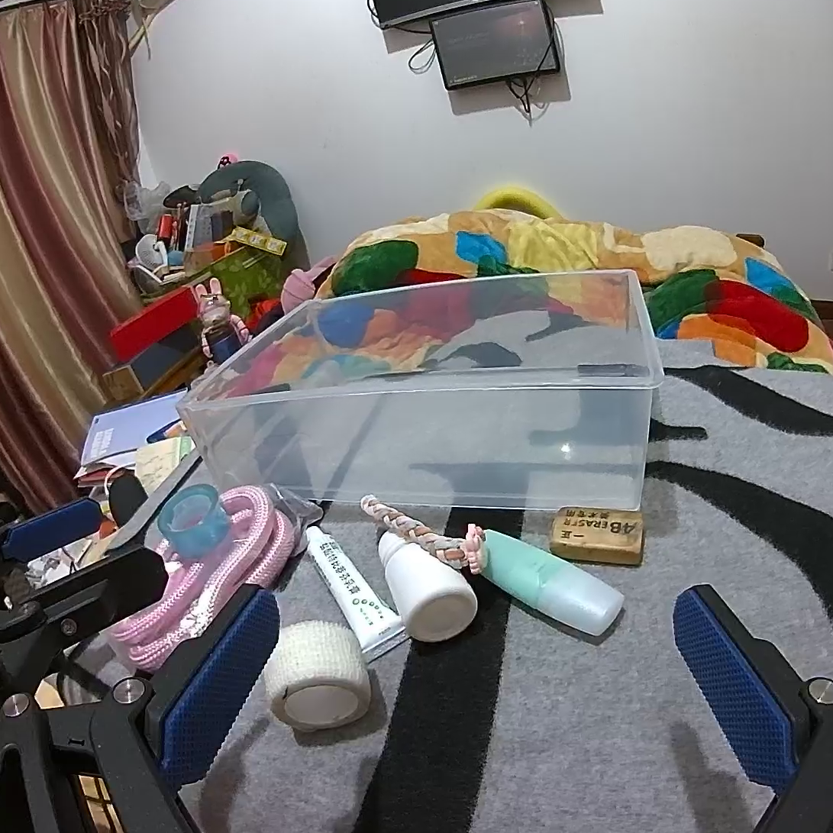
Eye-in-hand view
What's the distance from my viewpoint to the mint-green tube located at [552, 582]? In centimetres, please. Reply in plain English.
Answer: In this image, the depth of the mint-green tube located at [552, 582] is roughly 17.5 cm.
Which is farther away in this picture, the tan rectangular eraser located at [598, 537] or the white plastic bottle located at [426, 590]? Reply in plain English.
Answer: Between the tan rectangular eraser located at [598, 537] and the white plastic bottle located at [426, 590], the object deeper in the scene is the tan rectangular eraser.
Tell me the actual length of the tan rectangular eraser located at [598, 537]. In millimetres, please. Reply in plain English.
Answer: Taking its longest dimension, the tan rectangular eraser located at [598, 537] measures about 40 mm.
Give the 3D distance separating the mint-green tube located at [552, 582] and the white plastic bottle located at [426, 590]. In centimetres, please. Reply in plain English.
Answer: The vector from the mint-green tube located at [552, 582] to the white plastic bottle located at [426, 590] has a length of 4.8 cm.
